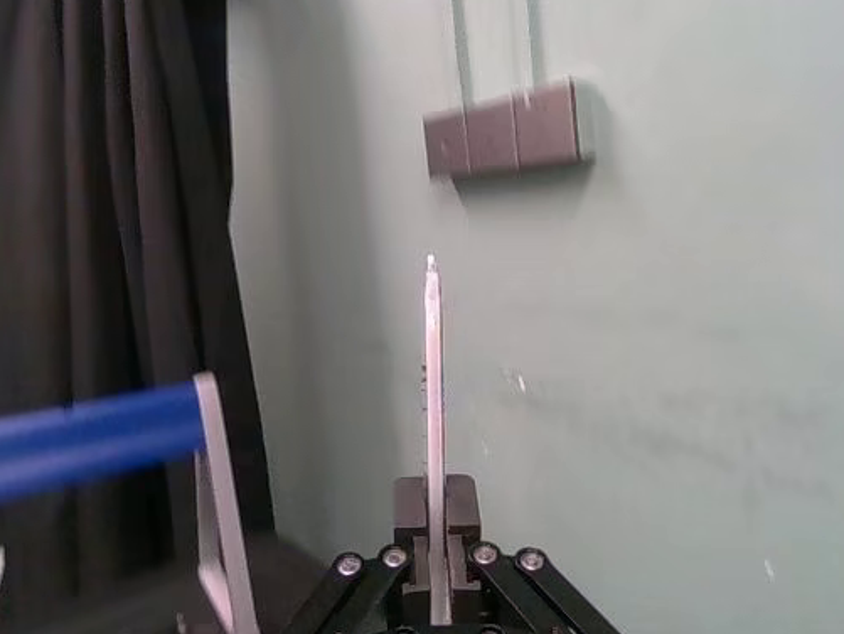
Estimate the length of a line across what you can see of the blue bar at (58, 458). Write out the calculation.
Real span ≈ 7.6 cm
Endpoints: (48, 411), (64, 487)
Span in pixels = √((64 − 48)² + (487 − 411)²) = 78 px
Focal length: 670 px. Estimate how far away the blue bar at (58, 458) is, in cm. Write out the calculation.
Depth = focal length × real span ÷ span in pixels = 670 × 7.6 ÷ 78 = 65.3 cm
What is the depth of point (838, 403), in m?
0.590
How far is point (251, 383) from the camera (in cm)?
111.3
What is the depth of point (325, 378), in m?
1.358
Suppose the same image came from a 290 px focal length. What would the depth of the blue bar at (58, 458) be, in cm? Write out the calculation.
Depth = focal length × real span ÷ span in pixels = 290 × 7.6 ÷ 78 = 28.3 cm
